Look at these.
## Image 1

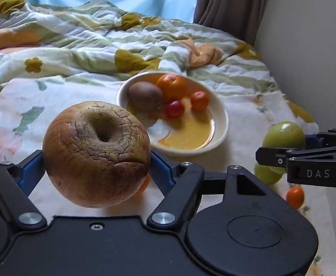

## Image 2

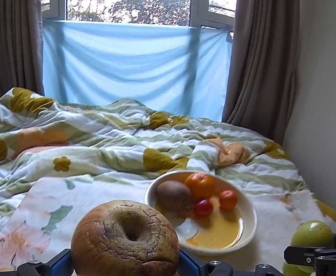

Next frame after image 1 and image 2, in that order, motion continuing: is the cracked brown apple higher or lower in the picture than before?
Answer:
Lower.
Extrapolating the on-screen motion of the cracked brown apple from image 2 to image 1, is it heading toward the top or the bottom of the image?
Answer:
The top.
